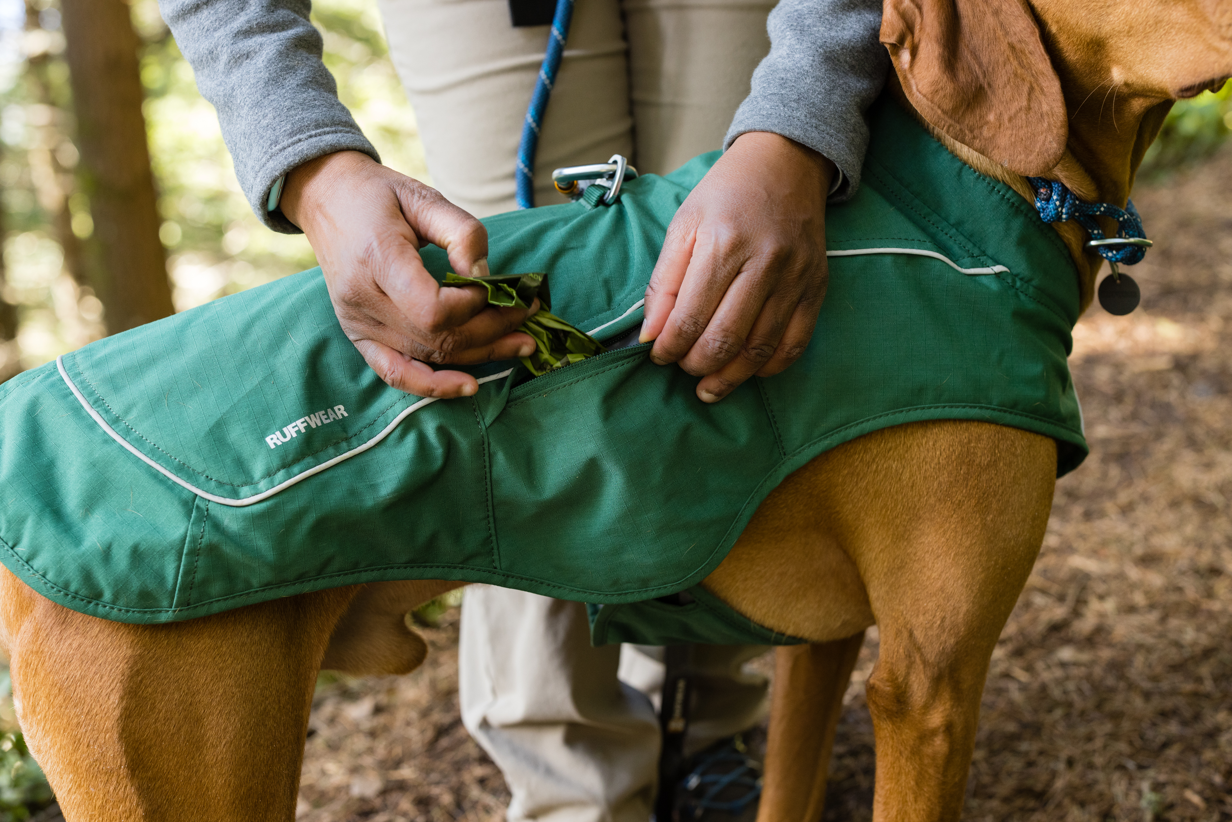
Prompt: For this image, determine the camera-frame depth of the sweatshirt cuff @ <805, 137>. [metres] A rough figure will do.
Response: About 0.76 metres from the camera.

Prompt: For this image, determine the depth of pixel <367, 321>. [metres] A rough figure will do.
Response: About 0.72 metres from the camera.

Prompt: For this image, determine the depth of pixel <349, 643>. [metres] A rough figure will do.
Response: About 0.85 metres from the camera.

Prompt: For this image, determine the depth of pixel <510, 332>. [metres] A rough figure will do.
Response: About 0.73 metres from the camera.

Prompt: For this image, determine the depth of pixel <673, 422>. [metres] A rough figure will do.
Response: About 0.76 metres from the camera.

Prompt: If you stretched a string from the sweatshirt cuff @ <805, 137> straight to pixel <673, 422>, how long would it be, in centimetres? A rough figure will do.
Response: The distance is about 20 centimetres.

